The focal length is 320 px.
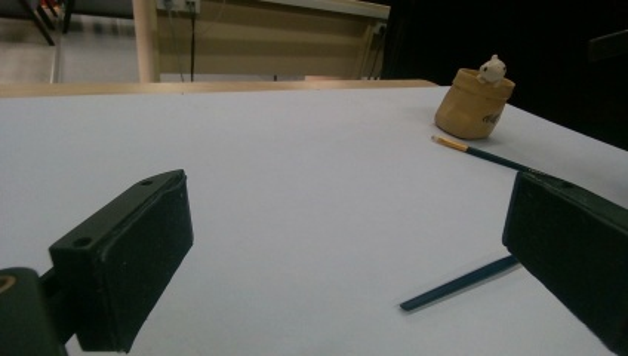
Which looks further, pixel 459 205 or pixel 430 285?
pixel 459 205

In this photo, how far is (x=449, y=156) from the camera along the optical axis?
0.38 metres

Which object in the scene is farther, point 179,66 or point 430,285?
point 179,66

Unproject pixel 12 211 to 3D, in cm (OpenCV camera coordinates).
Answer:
(-17.9, 2.0, 18.9)

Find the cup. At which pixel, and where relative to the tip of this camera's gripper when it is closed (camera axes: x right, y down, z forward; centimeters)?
(473, 104), offset (19.1, -9.5, 29.4)

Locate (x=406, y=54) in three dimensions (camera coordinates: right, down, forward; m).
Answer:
(0.438, -0.587, 1.520)

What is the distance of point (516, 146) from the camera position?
447 millimetres

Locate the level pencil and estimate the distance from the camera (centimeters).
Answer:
(459, 284), 20.2 centimeters

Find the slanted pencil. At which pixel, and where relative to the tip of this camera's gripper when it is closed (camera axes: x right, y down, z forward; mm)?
[488,156], offset (200, -28, 275)

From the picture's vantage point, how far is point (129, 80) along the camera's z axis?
2.12 meters

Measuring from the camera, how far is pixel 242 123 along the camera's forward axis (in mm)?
349

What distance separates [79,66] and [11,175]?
2570 mm

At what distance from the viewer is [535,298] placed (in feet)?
0.69

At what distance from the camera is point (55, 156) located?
239 mm

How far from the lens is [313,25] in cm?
172.3

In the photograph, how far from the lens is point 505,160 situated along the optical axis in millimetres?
383

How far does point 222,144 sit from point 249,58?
147.6cm

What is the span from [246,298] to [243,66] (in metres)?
1.64

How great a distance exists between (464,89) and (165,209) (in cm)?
41.8

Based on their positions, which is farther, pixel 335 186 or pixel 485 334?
pixel 335 186
